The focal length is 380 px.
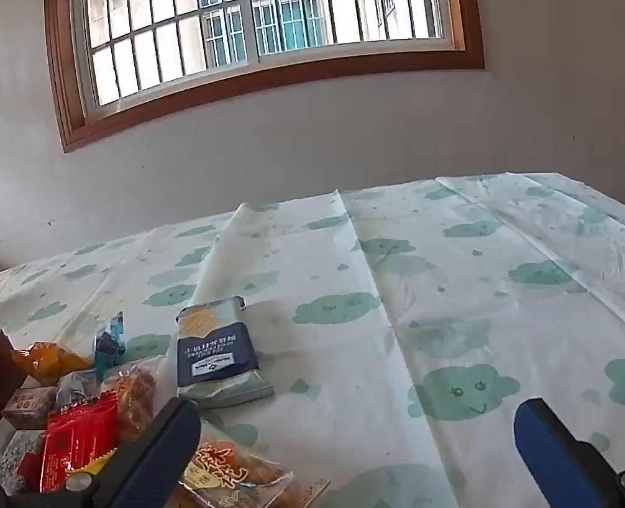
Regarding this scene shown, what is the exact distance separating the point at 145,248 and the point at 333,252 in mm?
307

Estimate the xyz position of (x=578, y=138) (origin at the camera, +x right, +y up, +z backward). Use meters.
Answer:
(1.012, 0.482, -1.171)

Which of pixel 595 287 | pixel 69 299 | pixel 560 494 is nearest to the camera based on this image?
pixel 560 494

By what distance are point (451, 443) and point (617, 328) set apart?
162 millimetres

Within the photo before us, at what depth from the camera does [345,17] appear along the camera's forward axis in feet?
4.12

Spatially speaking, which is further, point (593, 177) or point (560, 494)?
point (593, 177)

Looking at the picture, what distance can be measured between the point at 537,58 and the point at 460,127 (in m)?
0.42

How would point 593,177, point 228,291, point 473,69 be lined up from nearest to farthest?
point 228,291
point 473,69
point 593,177

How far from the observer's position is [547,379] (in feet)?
0.61

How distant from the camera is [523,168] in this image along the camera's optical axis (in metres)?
1.23

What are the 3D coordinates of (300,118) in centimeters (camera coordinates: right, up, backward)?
(-4.7, 44.5, -119.8)

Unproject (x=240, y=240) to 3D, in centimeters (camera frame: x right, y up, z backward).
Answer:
(-8.9, 1.7, -47.0)

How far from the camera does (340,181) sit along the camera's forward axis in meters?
1.27

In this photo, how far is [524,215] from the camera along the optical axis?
423 mm

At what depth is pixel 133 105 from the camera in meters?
1.17

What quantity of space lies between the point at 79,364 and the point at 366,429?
24.3cm

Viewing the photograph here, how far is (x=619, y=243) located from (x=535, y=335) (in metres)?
0.22

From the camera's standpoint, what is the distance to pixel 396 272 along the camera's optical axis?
341mm

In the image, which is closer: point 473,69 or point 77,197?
point 473,69

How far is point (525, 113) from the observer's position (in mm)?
1154

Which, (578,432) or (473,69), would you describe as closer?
(578,432)

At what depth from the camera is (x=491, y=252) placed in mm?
347

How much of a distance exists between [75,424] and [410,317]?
0.797ft
